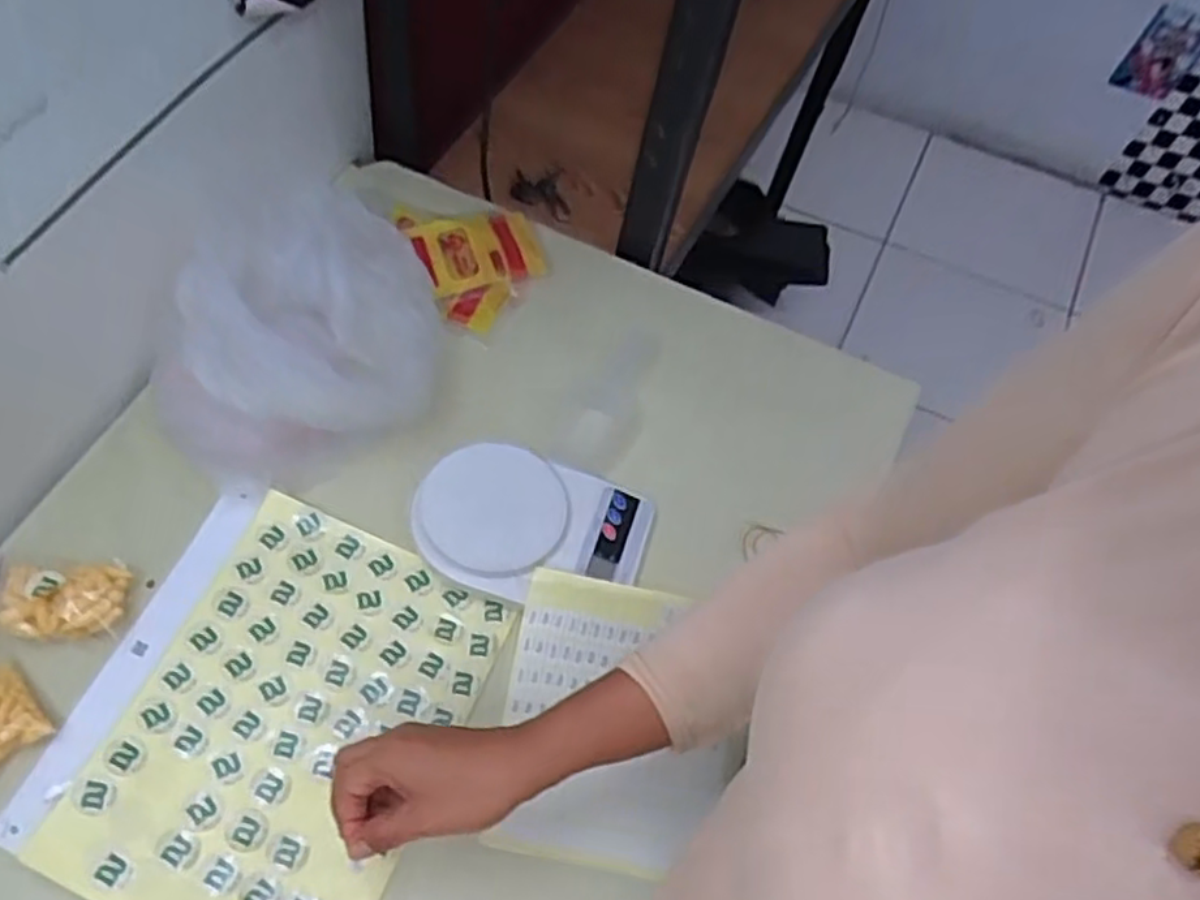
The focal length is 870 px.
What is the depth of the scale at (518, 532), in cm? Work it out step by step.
Endpoints: (416, 488), (637, 576)
Real size ≈ 18.8 cm
Size in pixels = √((637 - 416)² + (576 - 488)²) = 238 px
Depth = focal length × real size / size in pixels = 870 × 18.8 / 238 = 68.7 cm
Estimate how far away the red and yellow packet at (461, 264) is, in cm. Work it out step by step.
Endpoints: (396, 228), (534, 229)
Real size ≈ 13.1 cm
Size in pixels = √((534 - 396)² + (229 - 228)²) = 138 px
Depth = focal length × real size / size in pixels = 870 × 13.1 / 138 = 82.6 cm
